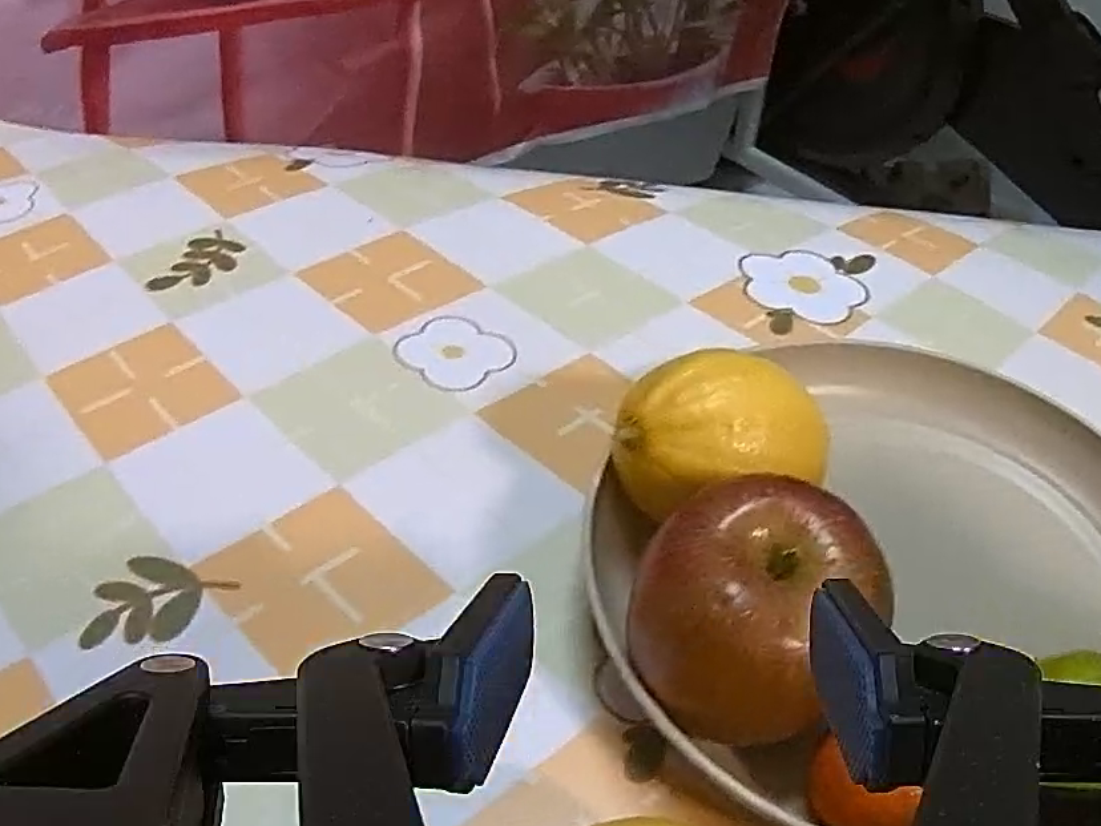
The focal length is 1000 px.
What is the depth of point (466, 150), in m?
1.040
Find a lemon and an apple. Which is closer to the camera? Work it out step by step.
Lemon: pixel (712, 416), depth ≈ 26.0 cm
Apple: pixel (720, 615), depth ≈ 21.0 cm
Depths: 21.0 < 26.0
Closer to the camera: apple
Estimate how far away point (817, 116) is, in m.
1.454
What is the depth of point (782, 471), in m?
0.263
